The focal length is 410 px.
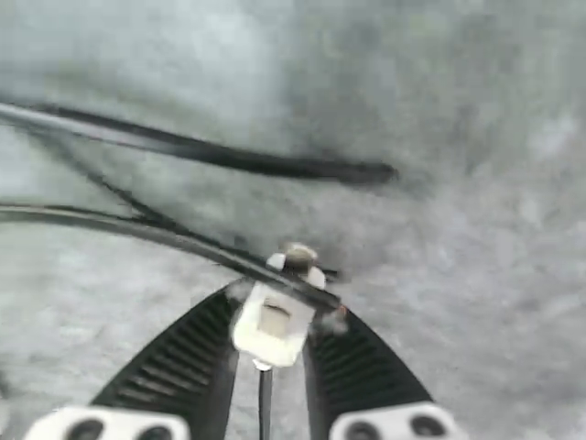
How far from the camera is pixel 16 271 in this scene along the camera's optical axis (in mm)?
127

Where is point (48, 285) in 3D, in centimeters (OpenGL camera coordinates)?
(-8.0, -2.0, -13.1)

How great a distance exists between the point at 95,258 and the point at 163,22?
0.259 ft

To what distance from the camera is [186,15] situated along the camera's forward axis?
0.242 feet

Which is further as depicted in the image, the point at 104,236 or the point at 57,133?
the point at 104,236

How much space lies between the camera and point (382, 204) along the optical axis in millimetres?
113

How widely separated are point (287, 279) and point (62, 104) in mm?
66

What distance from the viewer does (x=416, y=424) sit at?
0.252 feet

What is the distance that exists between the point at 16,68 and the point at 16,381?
0.129 m

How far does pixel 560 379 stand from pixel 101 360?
0.585 feet

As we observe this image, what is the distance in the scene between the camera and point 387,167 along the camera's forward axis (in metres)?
0.108

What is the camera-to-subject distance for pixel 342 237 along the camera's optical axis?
0.121 meters

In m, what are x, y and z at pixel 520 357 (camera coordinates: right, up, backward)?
(0.082, -0.051, -0.156)

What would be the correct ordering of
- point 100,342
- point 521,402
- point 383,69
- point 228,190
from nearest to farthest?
point 383,69
point 228,190
point 100,342
point 521,402

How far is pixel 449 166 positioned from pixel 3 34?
10.0cm

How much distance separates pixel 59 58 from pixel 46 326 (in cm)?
10.1

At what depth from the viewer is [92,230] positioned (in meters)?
0.118

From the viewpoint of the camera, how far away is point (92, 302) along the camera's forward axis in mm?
137

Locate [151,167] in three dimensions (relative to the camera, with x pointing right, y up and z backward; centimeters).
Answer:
(-3.8, 1.4, -10.5)

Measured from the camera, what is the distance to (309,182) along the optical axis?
11.1 centimetres

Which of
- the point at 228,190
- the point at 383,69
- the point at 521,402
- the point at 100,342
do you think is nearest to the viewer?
the point at 383,69

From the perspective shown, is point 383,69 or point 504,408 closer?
point 383,69
